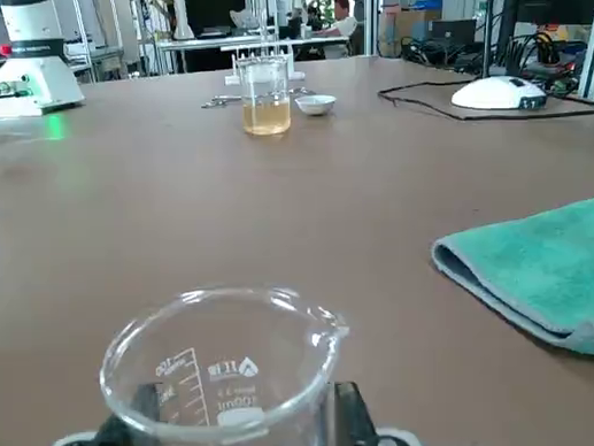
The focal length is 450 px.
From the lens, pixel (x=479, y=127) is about 24.2 inches away.
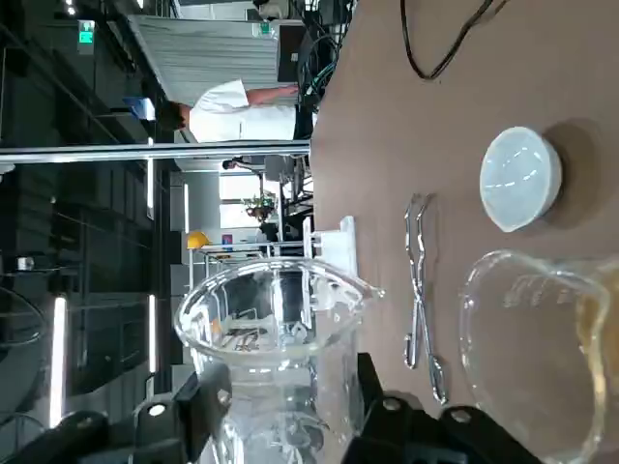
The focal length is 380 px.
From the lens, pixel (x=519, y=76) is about 10.6 inches away.
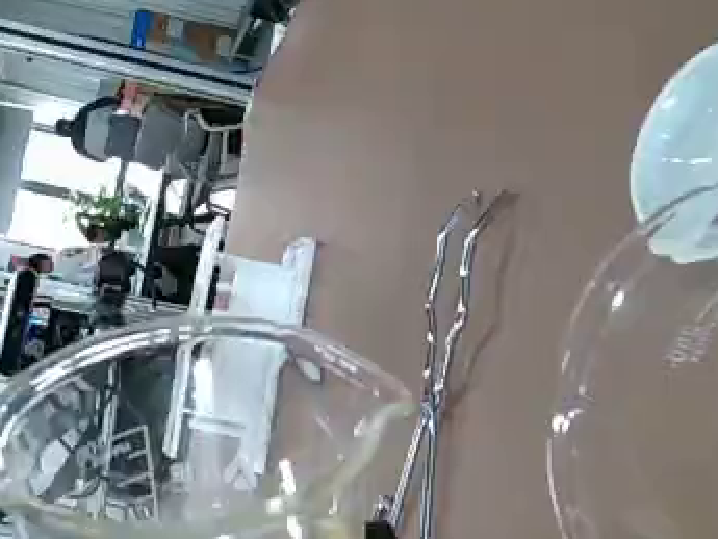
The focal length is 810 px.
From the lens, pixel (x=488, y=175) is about 17.7 inches away.
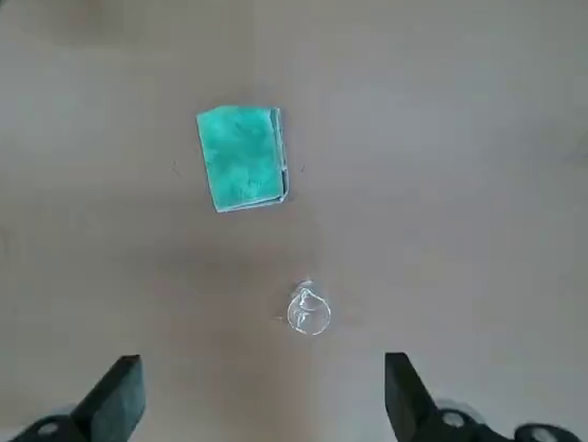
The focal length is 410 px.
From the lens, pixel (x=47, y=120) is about 24.3 inches away.
